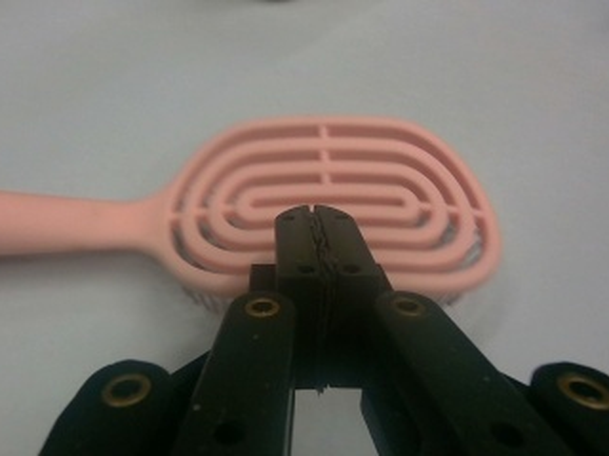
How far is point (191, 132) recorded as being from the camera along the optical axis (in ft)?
0.679

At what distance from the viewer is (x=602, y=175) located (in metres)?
0.197

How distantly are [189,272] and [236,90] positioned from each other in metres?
0.142

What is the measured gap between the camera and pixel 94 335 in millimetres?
143

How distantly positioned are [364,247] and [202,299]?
0.251 feet

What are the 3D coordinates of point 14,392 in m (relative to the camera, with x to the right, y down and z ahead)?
(-0.098, 0.055, 0.131)

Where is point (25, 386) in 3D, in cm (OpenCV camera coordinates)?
(-9.4, 5.4, 13.2)

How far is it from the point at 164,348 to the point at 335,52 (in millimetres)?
197

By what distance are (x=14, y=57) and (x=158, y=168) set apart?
146 mm

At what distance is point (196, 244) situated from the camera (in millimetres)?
122

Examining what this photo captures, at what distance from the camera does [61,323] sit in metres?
0.145

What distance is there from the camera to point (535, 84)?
0.776 ft

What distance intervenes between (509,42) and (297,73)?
0.434ft

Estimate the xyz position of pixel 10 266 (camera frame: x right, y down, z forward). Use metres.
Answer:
(-0.120, 0.016, 0.158)

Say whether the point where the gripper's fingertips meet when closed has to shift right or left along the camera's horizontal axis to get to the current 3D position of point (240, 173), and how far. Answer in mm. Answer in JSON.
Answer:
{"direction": "left", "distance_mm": 22}

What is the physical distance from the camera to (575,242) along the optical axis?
6.90 inches

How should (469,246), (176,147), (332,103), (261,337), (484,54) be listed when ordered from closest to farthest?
(261,337) < (469,246) < (176,147) < (332,103) < (484,54)

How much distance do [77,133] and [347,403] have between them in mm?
182

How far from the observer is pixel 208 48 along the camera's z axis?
252 millimetres

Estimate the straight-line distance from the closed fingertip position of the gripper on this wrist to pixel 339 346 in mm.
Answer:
36

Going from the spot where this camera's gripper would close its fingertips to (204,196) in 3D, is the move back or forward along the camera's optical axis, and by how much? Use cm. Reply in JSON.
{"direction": "forward", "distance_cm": 2.4}

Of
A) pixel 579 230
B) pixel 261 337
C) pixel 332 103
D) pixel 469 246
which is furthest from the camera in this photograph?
pixel 332 103

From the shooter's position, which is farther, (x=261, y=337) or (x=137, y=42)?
(x=137, y=42)

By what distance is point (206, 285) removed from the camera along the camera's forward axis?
114mm

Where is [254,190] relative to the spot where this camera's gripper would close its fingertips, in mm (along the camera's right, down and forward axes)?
(-17, -20, 22)

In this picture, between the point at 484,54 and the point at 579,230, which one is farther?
the point at 484,54

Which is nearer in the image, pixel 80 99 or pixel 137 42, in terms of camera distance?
pixel 80 99
